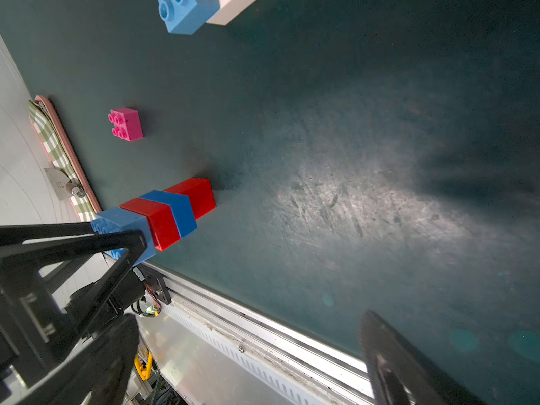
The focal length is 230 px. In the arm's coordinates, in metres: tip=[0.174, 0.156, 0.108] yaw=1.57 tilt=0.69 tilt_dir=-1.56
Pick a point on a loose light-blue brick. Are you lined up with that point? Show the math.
Loose light-blue brick: pixel (185, 14)
Going straight down, the gripper lands at: (333, 220)
Error right in the image ≈ -0.092 m
Error up in the image ≈ 0.119 m
Image right, in the arm's axes = (cos(yaw), sin(yaw)) = (cos(1.57), sin(1.57)) = (0.001, 1.000)
Image up, in the arm's axes = (-sin(yaw), cos(yaw)) = (-1.000, 0.001)
Move = error right * image right + error up * image up = -0.092 * (0.001, 1.000) + 0.119 * (-1.000, 0.001) = (-0.119, -0.092) m
New position = tip + move = (0.174, 0.156) + (-0.119, -0.092) = (0.055, 0.064) m
Length of the move = sqrt((-0.119)^2 + (-0.092)^2) = 0.150 m
Lined up (within 0.02 m)? 0.150 >= 0.02, so no
